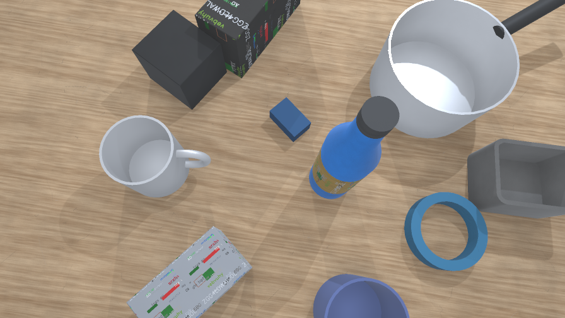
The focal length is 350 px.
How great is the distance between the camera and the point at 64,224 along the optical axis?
0.46 m

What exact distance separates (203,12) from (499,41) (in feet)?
1.30

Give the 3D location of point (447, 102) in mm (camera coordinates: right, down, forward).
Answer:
(250, -85, 530)

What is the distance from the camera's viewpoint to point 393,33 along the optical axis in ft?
1.62

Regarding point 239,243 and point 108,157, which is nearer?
point 108,157

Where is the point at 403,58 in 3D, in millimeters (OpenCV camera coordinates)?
(190, -156, 548)

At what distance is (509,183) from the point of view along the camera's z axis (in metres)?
0.50

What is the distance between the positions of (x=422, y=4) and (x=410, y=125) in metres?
0.16

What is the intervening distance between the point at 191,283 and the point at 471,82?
1.617ft

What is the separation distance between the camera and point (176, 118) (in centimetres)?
51.1

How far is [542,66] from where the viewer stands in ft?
1.83

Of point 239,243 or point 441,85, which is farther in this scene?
point 441,85

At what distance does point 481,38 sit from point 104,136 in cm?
51.9

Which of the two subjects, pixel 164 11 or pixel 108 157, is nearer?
pixel 108 157

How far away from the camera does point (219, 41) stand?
469 mm

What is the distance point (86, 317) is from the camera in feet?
1.43

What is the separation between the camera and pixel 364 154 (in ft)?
1.06
